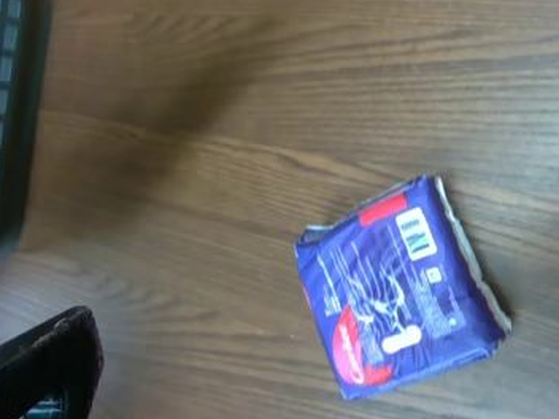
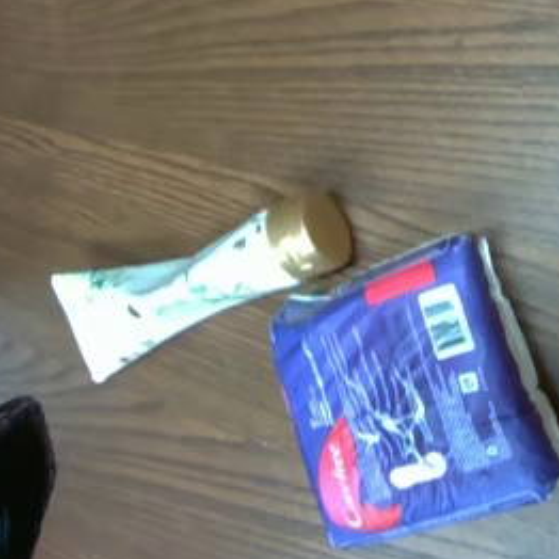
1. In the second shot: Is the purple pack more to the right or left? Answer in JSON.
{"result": "right"}
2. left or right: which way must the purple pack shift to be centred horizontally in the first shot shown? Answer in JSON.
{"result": "left"}
